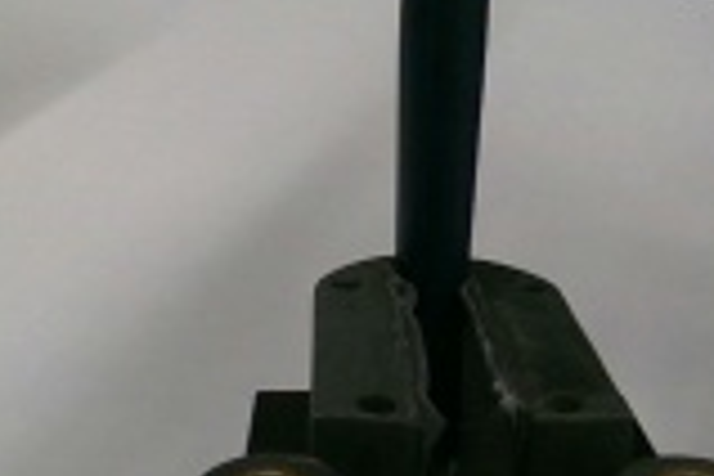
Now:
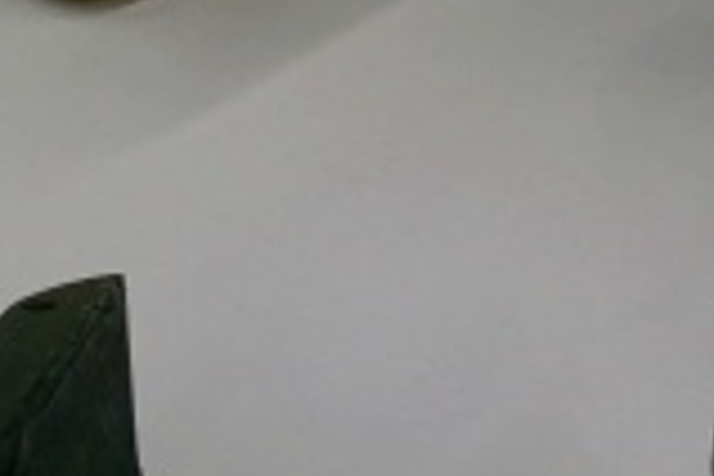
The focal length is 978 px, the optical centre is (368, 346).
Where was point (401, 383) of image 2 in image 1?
out of view
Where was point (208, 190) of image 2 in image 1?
out of view
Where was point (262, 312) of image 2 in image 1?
out of view
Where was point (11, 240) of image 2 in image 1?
out of view
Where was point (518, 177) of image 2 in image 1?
[192, 270]
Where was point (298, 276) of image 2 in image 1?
out of view
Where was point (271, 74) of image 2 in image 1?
out of view
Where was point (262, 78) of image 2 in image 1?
out of view
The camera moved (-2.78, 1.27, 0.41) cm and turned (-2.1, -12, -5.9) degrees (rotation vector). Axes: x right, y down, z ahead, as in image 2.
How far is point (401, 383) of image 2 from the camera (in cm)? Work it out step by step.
In image 1: out of view, so can't triangulate
Depth ~ 19.7 cm
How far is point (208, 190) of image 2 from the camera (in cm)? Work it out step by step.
In image 1: out of view, so can't triangulate
Depth ~ 22.9 cm
